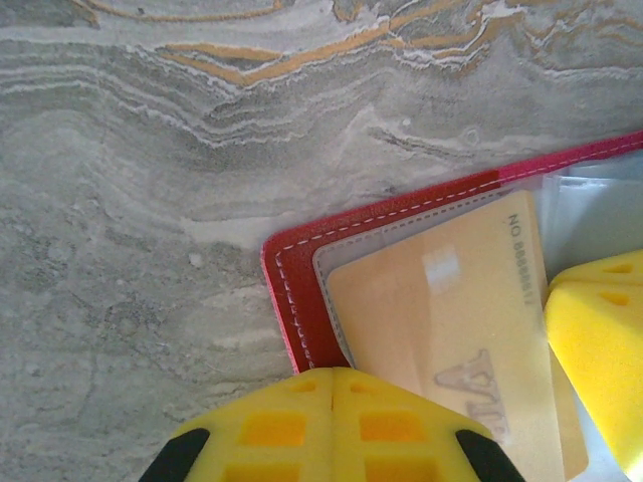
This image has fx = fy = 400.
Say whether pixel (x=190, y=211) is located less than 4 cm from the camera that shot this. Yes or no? No.
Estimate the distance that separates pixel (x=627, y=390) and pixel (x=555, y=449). About 4.5 cm.
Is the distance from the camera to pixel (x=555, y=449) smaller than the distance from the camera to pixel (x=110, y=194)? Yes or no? No.
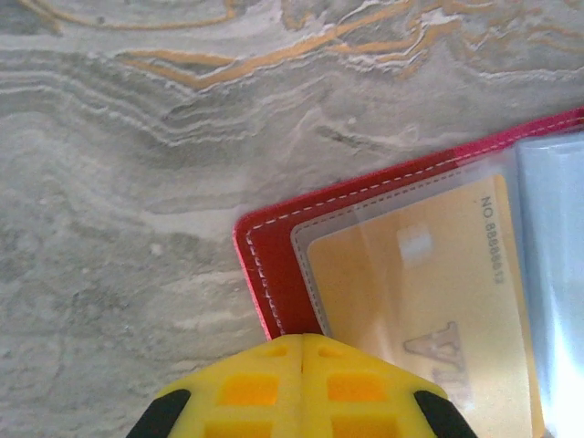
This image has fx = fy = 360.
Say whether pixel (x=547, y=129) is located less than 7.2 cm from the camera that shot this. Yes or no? No.
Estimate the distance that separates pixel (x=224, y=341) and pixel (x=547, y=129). About 10.5 cm.
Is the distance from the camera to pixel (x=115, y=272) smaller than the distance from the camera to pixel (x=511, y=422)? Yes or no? Yes.
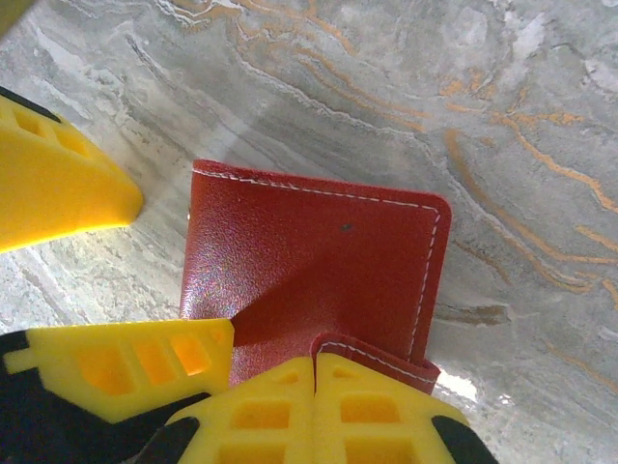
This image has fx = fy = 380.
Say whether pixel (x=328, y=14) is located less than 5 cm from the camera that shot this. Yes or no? No.
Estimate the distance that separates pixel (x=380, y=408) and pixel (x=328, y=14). About 10.0 cm.
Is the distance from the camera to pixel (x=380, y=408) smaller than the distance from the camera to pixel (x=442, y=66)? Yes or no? Yes.
